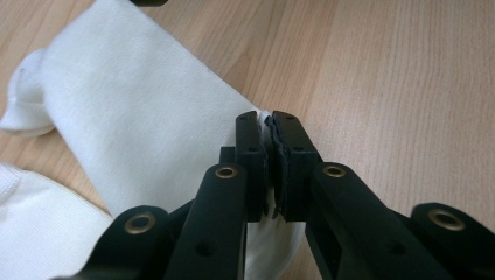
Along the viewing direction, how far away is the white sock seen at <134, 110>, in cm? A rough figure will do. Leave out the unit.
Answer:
8
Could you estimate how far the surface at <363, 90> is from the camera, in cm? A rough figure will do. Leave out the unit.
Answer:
12
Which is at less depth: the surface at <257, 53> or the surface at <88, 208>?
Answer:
surface at <88, 208>
